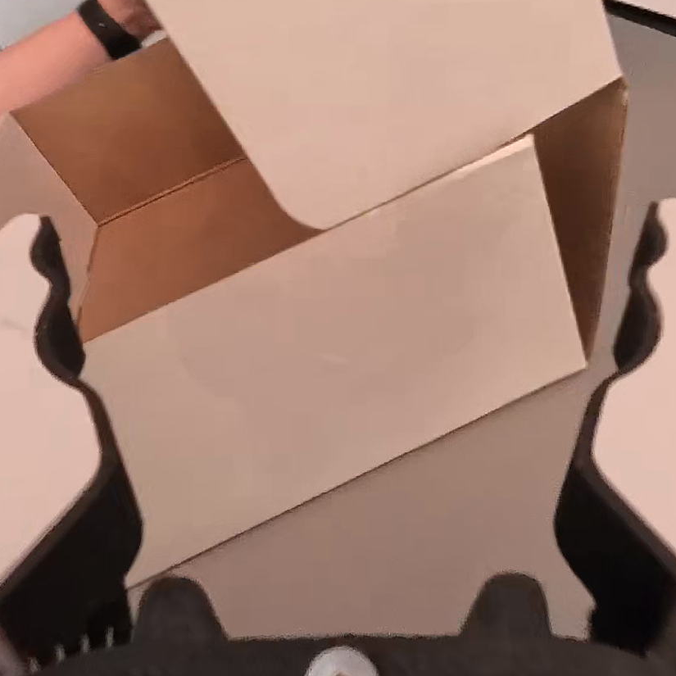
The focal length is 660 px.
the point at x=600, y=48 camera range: 16.8 centimetres
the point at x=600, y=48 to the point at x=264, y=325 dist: 12.1 centimetres
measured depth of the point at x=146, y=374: 19.6 centimetres
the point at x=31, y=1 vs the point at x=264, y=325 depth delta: 238.0 centimetres
